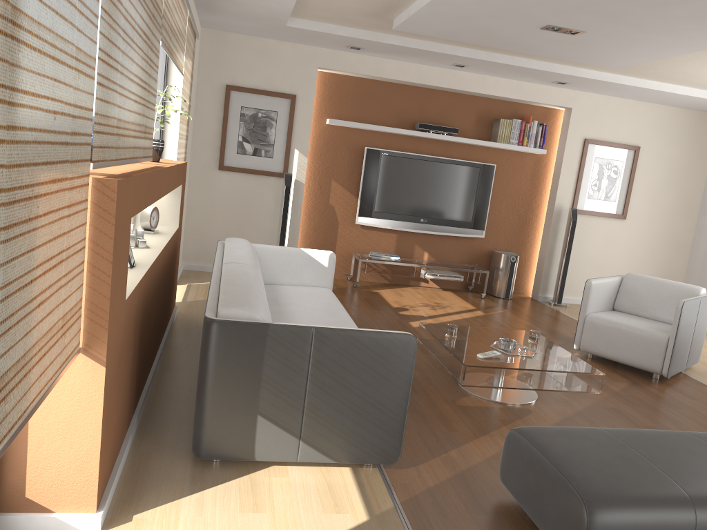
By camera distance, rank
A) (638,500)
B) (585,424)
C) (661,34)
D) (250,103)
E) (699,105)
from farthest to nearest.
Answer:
(699,105), (250,103), (661,34), (585,424), (638,500)

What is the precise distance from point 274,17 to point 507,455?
4241 mm

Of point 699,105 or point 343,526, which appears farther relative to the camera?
point 699,105

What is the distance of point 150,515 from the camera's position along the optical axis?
222 centimetres

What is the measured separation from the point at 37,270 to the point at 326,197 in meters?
5.65

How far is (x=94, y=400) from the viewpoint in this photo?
2.02 metres

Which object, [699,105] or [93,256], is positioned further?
[699,105]

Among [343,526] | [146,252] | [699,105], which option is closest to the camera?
[343,526]

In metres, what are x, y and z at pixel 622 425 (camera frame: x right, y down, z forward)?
(1.63, 0.97, 3.71)

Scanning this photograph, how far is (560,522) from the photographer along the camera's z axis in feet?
7.23

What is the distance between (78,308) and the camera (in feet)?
6.25

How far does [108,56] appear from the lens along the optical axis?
2.00 m

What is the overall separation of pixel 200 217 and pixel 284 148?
1162mm

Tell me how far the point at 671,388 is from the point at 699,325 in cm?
73

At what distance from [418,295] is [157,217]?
3517 millimetres

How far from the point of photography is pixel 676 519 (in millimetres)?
2127

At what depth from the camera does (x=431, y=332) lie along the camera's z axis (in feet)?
13.5

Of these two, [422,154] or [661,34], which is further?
[422,154]

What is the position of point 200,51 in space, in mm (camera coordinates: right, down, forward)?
(-1564, -2185, 6260)

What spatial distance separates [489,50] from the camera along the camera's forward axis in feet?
19.4

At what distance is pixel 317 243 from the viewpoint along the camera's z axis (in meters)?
7.10

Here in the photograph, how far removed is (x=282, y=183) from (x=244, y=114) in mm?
811

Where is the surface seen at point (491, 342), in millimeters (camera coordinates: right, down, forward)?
(919, 516, 4065)
